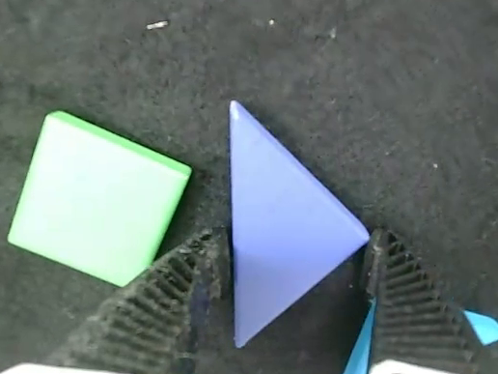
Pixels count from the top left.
How broad is the green square?
around 3.5 cm
I need the actual distance from the green square at (97, 198) to the blue-violet triangle at (280, 227), not the on-screen one.
around 4.5 cm
